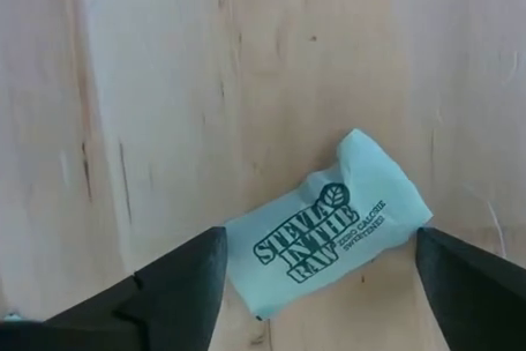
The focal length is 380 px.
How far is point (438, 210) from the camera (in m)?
0.100
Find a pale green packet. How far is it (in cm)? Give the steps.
Location: (355, 211)
Edge pixels: (236, 290), (401, 169)
Size in the image = √((401 - 236)² + (290 - 169)²) = 205 px
Real size ≈ 5.7 cm
Depth = focal length · real size / size in the image = 380 · 5.7 / 205 = 10.6 cm
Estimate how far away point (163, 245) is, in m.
0.110
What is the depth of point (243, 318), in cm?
11.0
